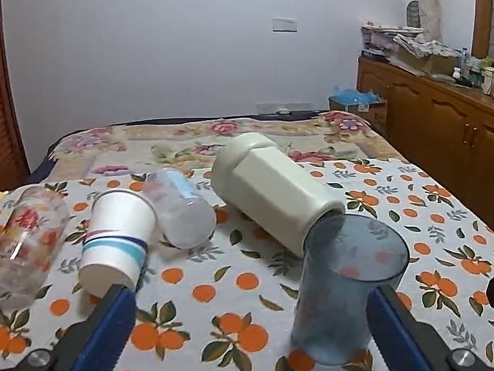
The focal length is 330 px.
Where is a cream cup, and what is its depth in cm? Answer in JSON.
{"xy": [277, 194], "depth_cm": 31.0}
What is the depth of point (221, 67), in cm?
207.9
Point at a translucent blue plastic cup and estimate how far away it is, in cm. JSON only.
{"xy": [341, 289], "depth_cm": 17.7}
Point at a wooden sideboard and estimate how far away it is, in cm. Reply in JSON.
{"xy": [471, 131], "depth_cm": 132.4}
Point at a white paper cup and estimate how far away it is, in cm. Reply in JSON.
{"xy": [117, 240], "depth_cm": 25.7}
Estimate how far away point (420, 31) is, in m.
1.824
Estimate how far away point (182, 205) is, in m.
0.314
